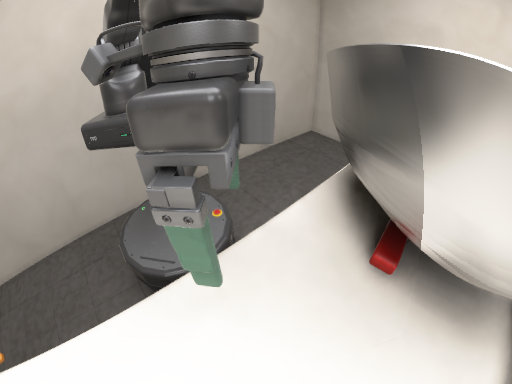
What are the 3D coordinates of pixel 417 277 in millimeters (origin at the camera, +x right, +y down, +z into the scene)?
(185, 98, 183)

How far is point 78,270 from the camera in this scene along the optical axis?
36.00 inches

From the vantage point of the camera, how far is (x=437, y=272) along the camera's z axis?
0.182 metres

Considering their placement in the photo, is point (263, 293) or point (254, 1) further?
point (263, 293)

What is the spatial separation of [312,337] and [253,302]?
63 millimetres

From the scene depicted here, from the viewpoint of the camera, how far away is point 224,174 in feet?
0.315

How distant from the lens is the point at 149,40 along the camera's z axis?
0.257ft

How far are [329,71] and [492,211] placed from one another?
207 mm

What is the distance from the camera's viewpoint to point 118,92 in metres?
0.442

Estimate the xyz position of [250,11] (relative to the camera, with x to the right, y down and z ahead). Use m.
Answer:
(-0.003, -0.096, 0.085)

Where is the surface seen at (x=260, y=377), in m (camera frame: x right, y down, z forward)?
(0.004, 0.146, 0.123)

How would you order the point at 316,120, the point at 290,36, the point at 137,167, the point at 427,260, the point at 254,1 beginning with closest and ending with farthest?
the point at 254,1
the point at 427,260
the point at 137,167
the point at 290,36
the point at 316,120

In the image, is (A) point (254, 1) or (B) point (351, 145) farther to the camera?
(B) point (351, 145)

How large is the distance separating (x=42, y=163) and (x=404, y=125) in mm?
1464

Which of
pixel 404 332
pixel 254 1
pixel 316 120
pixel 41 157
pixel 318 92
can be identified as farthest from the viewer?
pixel 316 120

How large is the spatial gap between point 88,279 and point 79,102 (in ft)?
3.231

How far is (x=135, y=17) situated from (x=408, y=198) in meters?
0.578

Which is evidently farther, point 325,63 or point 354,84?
point 325,63

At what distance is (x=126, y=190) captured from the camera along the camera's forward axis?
1265 mm

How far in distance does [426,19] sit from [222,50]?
6.888 feet

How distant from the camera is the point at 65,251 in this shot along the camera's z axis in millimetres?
1005

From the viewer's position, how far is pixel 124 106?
47.1 centimetres

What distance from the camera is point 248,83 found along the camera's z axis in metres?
0.121
